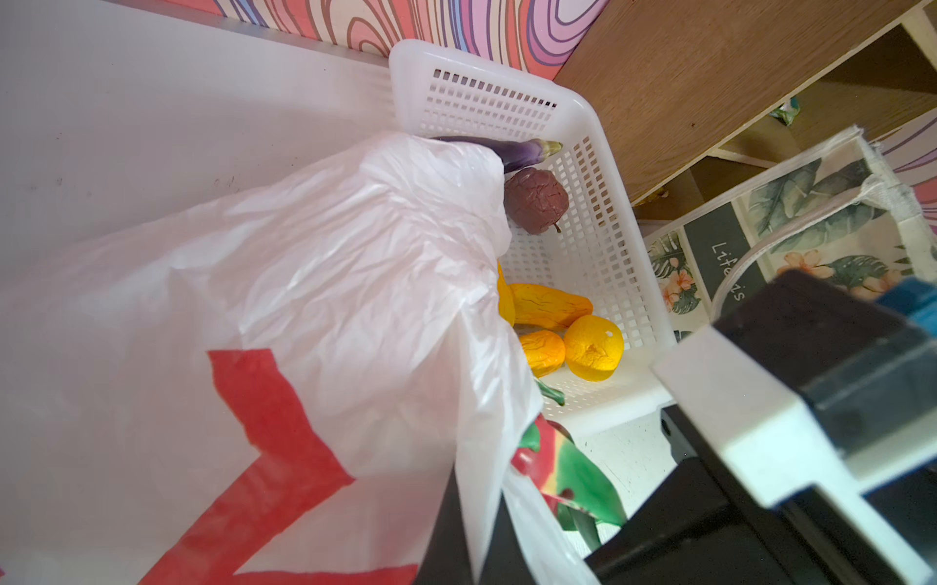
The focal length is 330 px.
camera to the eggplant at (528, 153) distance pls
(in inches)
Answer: The camera is 16.2 in from the eggplant at (528, 153).
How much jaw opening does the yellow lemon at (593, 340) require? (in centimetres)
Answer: It's about 5.7 cm across.
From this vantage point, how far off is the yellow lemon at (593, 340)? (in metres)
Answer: I'd say 0.329 m.
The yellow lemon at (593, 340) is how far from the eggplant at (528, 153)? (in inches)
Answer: ~9.0 in
